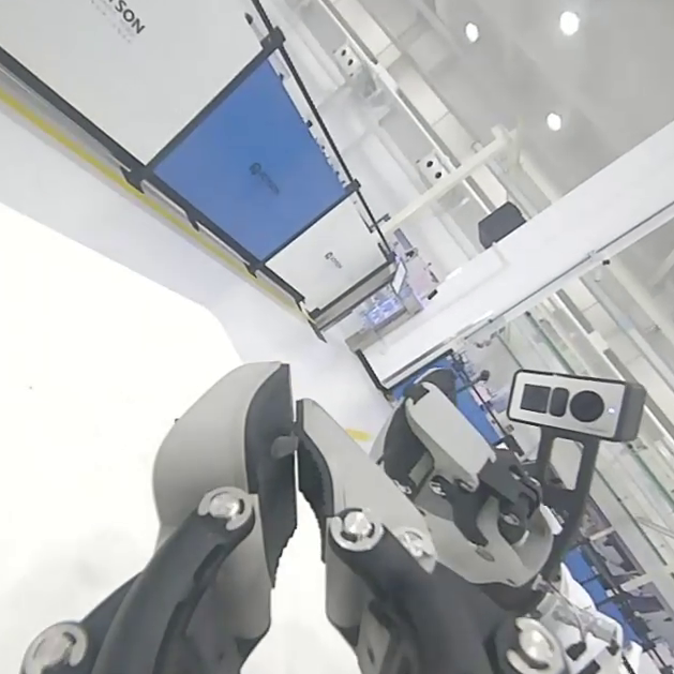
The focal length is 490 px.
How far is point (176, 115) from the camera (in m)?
2.229
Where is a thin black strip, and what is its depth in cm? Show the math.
Position in the image: (230, 87)
Edges: (146, 167), (281, 32)
Span in pixels = sqrt((281 - 146)^2 + (167 - 32)^2) = 191 px
Physical span: about 85.9 cm
Depth = focal length * physical span / span in pixels = 490 * 85.9 / 191 = 220.4 cm
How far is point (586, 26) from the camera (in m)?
3.179
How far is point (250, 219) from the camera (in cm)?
305.0
